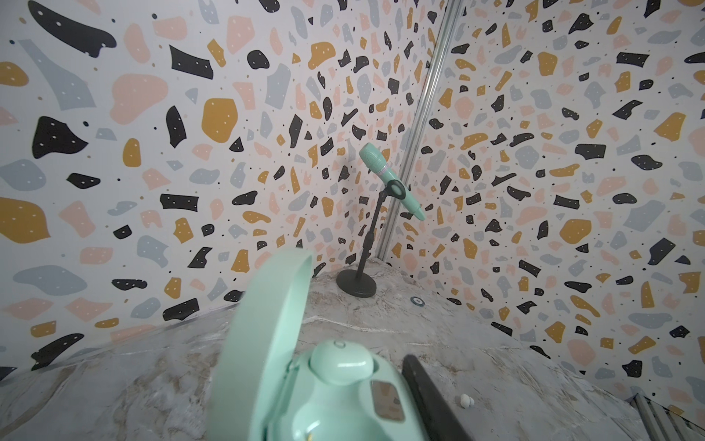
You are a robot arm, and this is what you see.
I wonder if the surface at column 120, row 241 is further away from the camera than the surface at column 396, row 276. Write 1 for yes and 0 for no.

0

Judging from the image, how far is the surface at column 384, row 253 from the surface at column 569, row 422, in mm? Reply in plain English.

The Euclidean distance from the surface at column 384, row 253 to the surface at column 569, row 422 measures 630 millimeters.

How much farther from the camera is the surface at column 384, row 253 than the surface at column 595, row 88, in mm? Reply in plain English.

From the camera, the surface at column 384, row 253 is more distant than the surface at column 595, row 88 by 375 millimeters.

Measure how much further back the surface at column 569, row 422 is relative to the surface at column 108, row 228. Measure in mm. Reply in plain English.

In this image, the surface at column 569, row 422 is behind the surface at column 108, row 228 by roughly 122 millimeters.

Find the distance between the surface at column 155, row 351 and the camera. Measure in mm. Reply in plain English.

Relative to the camera, the surface at column 155, row 351 sits at a depth of 374 millimeters.

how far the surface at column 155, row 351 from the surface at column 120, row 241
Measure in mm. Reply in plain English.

The estimated distance from the surface at column 120, row 241 to the surface at column 155, row 351 is 161 millimeters.

